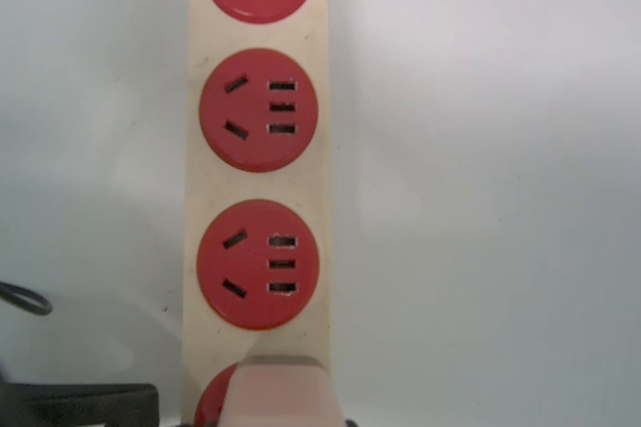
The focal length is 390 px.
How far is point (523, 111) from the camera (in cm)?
15.5
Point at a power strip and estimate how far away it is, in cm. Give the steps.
Pixel: (259, 30)
Endpoints: (187, 148), (330, 149)
Apparent size = √((330 - 187)² + (149 - 148)²) = 143 px
True size ≈ 4.5 cm
Depth = focal length · true size / apparent size = 390 · 4.5 / 143 = 12.3 cm
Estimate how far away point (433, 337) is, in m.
0.147
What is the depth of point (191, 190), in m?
0.120
